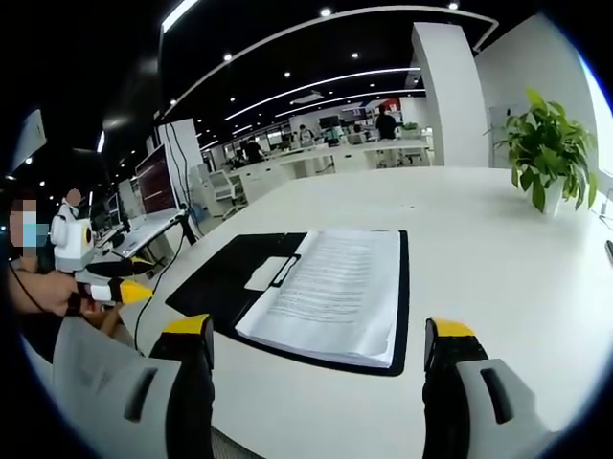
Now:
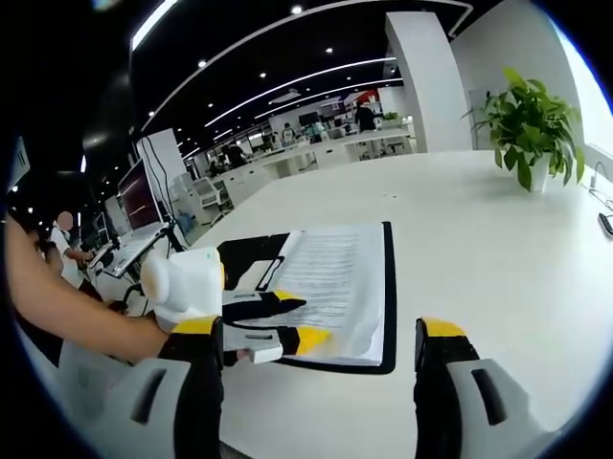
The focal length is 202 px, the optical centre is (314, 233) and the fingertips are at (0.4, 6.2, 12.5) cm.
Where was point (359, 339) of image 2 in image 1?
[371, 340]
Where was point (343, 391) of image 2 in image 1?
[351, 390]
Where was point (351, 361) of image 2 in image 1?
[361, 361]
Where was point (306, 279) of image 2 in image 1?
[321, 278]
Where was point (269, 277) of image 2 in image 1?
[285, 274]
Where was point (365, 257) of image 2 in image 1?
[380, 262]
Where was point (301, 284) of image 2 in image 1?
[316, 282]
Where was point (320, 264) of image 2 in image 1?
[336, 264]
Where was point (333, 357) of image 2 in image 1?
[344, 354]
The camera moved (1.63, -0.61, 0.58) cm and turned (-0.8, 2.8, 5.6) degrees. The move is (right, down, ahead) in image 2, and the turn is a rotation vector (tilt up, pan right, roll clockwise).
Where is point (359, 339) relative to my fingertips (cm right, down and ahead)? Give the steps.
Match in image 1: (371, 340)
Lens distortion: too large to triangulate
Depth ~ 19.4 cm
Right of the camera ~ 4.9 cm
Down from the camera ~ 11.4 cm
Offset = (right, down, depth) - fingertips = (4.9, 11.4, 19.4) - (0.4, 6.2, 12.5) = (4.5, 5.2, 6.9) cm
Would closing now pinch that exact spot? no
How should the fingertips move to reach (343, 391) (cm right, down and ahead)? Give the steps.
Match in image 1: (351, 390)
Lens distortion: too large to triangulate
Depth ~ 15.9 cm
Right of the camera ~ 3.0 cm
Down from the camera ~ 16.2 cm
Offset = (right, down, depth) - fingertips = (3.0, 16.2, 15.9) - (0.4, 6.2, 12.5) = (2.6, 10.0, 3.4) cm
Would closing now pinch that exact spot? no
